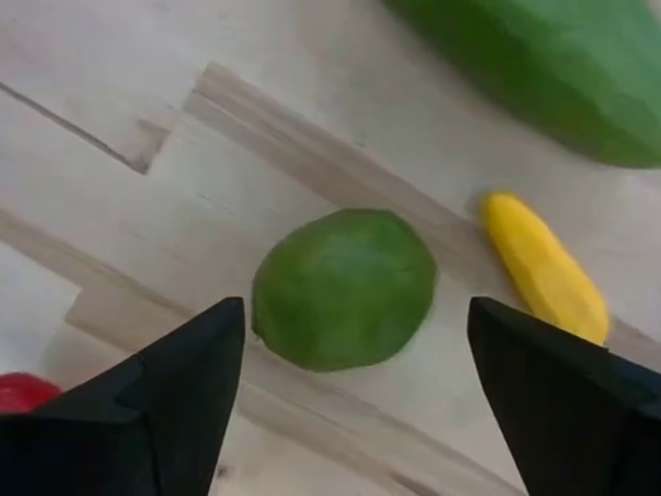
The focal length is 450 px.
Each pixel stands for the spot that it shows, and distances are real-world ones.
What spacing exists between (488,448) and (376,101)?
0.425 ft

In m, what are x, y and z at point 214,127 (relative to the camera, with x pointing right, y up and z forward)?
(-0.038, 0.039, 0.145)

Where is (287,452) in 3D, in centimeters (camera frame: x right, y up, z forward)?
(-1.6, -7.3, 15.9)

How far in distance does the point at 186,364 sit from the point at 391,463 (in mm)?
118

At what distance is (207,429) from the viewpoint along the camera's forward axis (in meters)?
0.078

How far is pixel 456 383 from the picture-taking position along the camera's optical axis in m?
0.159

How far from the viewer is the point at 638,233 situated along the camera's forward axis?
15.6cm

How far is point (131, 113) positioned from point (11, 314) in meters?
0.080

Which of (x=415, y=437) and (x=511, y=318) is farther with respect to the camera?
(x=415, y=437)

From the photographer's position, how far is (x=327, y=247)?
0.368ft

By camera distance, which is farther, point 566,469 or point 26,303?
point 26,303

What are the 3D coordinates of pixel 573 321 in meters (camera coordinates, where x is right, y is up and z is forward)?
(0.078, -0.024, 0.144)

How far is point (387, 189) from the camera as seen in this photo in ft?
0.491

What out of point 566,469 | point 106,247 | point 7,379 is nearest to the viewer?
point 566,469

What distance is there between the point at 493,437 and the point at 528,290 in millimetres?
58

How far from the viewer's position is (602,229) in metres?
0.155

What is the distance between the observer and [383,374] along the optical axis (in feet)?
0.516

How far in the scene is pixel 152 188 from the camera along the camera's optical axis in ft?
0.479

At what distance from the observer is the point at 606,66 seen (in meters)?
0.115

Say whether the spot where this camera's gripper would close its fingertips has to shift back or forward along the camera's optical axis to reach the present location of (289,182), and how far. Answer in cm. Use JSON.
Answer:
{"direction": "forward", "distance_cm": 3.8}

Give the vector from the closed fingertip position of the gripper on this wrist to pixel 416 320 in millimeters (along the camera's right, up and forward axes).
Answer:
(14, -2, 10)

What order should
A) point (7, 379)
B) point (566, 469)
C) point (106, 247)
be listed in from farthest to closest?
point (106, 247) → point (7, 379) → point (566, 469)

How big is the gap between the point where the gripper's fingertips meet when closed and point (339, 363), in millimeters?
15

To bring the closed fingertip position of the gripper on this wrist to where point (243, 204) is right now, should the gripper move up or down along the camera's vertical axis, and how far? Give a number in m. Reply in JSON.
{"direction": "up", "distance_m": 0.032}

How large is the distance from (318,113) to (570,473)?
0.117 m

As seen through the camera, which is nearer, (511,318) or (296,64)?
(511,318)
